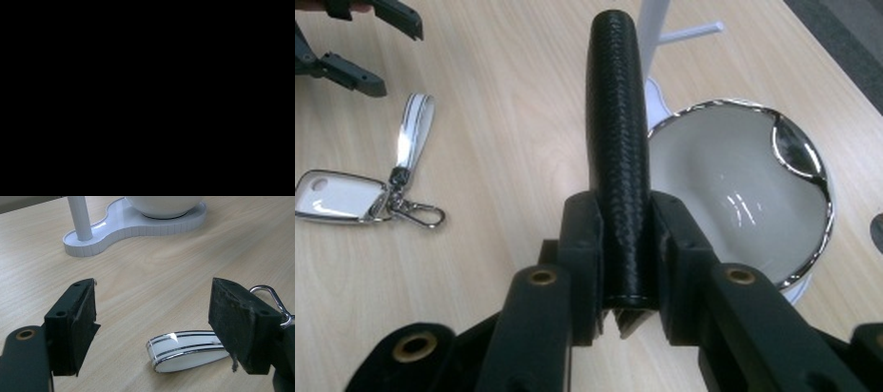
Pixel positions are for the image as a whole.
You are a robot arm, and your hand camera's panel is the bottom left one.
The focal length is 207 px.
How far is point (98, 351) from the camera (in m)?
0.146
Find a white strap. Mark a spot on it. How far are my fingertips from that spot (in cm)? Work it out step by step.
Where the fingertips would meet: pixel (155, 289), depth ~ 11.2 cm
White strap: pixel (188, 349), depth ~ 12.2 cm
Forward = object depth - fingertip depth = 12.2 - 11.2 = 1.0 cm
Right of the fingertips ~ 2.0 cm
Down from the fingertips ~ 3.6 cm
Distance = sqrt(forward**2 + right**2 + down**2) = sqrt(1.0**2 + 2.0**2 + 3.6**2) = 4.2 cm
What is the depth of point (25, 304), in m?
0.191
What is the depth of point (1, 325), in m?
0.172
